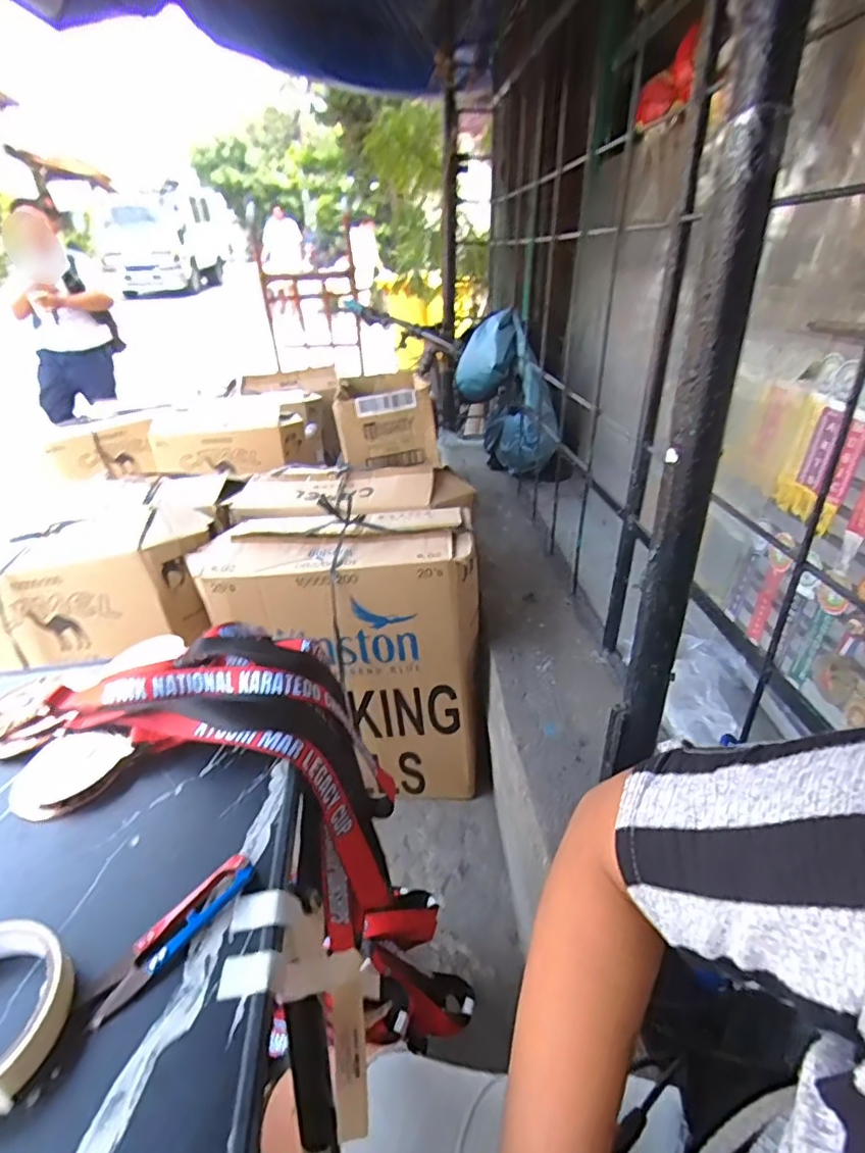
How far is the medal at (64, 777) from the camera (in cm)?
43.7
